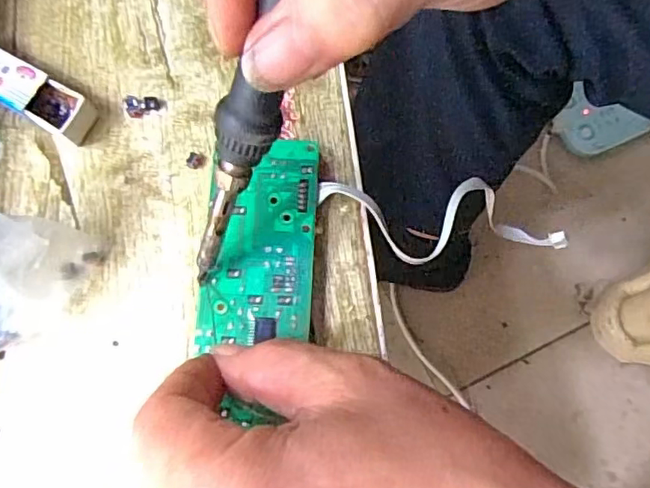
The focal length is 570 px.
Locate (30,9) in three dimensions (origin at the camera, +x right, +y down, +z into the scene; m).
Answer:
(-0.148, -0.118, 0.285)

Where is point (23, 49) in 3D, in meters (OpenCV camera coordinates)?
(-0.148, -0.096, 0.280)

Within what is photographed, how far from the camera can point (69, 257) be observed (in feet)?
0.802

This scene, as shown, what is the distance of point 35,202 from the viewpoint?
0.257 m

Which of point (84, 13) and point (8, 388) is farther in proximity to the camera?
point (84, 13)

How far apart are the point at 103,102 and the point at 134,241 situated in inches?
2.83

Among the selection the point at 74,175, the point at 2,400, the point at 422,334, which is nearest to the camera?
the point at 2,400

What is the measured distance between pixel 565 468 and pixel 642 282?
238 millimetres

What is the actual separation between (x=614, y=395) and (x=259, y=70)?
707mm

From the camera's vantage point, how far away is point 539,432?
69.4cm

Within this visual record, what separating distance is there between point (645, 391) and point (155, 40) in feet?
2.292

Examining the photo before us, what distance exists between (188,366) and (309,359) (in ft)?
0.142

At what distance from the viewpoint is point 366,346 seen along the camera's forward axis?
9.52 inches

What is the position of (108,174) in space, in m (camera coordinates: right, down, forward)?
(-0.100, -0.032, 0.262)

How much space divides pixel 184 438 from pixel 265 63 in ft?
0.323

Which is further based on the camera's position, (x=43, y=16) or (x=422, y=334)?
(x=422, y=334)

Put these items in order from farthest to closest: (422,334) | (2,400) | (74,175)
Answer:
1. (422,334)
2. (74,175)
3. (2,400)

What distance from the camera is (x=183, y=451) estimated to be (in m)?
0.134

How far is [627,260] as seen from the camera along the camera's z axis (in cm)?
75.6

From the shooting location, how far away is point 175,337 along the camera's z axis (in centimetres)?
24.3

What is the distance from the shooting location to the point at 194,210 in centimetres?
25.8

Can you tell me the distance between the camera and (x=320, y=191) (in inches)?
9.79

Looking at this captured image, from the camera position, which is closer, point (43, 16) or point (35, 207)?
point (35, 207)
